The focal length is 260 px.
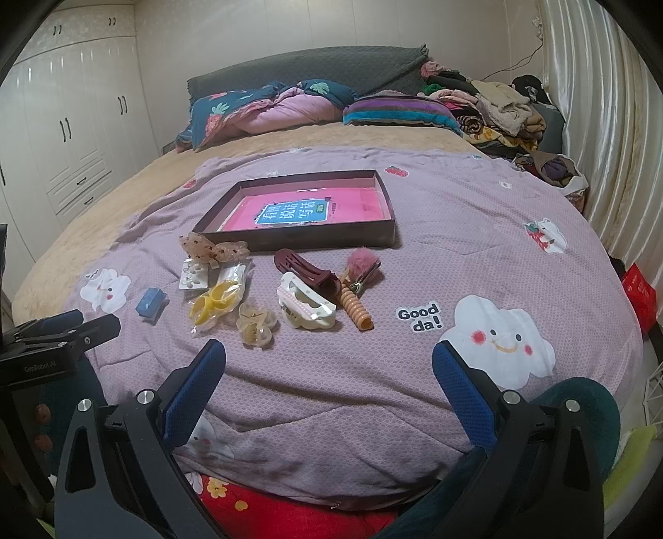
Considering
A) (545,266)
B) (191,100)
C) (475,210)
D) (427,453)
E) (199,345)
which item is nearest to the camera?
(427,453)

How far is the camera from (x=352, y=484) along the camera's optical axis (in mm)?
185

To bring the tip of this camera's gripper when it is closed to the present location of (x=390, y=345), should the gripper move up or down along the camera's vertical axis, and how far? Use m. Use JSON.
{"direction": "down", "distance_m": 0.034}

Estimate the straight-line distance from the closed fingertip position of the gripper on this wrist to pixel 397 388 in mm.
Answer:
116

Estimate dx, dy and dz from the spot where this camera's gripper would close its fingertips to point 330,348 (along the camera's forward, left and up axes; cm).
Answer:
(10.5, 0.0, -3.6)

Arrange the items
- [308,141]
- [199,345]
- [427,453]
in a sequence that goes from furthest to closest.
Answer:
[308,141] → [199,345] → [427,453]

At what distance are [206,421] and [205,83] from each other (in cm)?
264.6

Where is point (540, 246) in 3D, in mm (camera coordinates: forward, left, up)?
(315, -352, 44)

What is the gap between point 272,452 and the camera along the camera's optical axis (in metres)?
0.198

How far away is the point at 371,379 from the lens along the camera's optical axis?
0.211 meters

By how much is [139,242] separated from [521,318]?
0.686 m

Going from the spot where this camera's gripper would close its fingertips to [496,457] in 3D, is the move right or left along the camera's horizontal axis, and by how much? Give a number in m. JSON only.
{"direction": "right", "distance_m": 0.042}

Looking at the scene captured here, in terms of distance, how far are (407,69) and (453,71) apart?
1.260 ft

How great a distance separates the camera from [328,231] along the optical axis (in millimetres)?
333

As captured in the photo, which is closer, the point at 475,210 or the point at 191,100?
the point at 475,210

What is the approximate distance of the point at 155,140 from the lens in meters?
2.157

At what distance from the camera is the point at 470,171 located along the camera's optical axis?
0.558 m

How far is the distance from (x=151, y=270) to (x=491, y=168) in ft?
2.749

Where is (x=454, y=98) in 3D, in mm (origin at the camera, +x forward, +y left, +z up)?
(1247, -836, 1159)

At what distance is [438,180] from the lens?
50.4 cm

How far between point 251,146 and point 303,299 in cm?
103.4

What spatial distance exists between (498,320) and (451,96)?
1.720 m

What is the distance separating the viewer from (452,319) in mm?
244

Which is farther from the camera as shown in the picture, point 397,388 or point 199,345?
point 199,345

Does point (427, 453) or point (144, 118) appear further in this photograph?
point (144, 118)

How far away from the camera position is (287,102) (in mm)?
1220

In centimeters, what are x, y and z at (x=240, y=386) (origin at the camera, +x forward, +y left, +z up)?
(21.8, 8.5, -11.0)
